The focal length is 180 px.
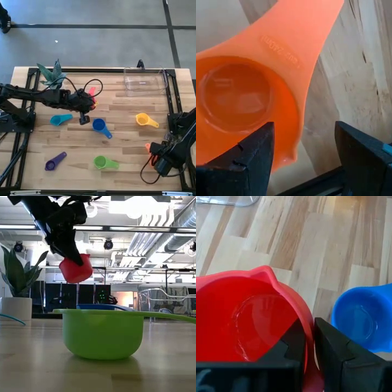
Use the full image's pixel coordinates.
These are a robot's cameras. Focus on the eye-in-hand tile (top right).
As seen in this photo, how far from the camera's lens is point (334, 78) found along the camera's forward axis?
161mm

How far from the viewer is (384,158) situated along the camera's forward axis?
0.06 meters

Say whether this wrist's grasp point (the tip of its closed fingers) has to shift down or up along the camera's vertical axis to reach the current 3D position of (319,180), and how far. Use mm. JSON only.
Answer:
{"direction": "down", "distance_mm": 72}

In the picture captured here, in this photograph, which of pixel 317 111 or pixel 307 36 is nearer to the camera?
pixel 307 36

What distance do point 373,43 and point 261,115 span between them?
11.6 cm

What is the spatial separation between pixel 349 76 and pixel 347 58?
1.6cm

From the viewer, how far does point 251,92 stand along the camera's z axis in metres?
0.14

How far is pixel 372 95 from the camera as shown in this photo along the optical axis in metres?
0.17

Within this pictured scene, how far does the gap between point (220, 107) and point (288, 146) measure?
64 mm

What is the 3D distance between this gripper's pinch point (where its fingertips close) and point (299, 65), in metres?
0.04

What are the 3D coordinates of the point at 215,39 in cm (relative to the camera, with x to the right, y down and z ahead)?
(-5.9, -4.4, 13.1)

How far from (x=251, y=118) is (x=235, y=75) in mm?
37

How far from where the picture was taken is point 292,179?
0.631 ft

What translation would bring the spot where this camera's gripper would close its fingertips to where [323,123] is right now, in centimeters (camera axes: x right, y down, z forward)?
(2.1, 0.7, 6.6)

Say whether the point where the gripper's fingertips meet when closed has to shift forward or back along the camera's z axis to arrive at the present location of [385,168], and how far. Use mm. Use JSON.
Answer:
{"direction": "back", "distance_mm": 49}

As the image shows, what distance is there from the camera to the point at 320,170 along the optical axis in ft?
0.64

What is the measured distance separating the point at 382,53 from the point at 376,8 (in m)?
0.04

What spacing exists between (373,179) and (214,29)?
13.5cm

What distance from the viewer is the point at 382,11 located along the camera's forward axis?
5.84 inches

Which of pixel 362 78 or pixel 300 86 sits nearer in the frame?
pixel 300 86

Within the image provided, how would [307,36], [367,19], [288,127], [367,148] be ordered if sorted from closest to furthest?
[367,148], [307,36], [288,127], [367,19]

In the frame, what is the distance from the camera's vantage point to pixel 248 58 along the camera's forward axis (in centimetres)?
9.1

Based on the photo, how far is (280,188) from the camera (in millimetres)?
193

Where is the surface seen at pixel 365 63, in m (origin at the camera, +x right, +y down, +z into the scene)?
(0.065, -0.031, 0.162)

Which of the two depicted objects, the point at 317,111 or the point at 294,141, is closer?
the point at 294,141

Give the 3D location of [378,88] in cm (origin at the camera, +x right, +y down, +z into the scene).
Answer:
(8.2, -0.9, 17.3)

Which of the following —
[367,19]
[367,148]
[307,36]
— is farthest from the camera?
[367,19]
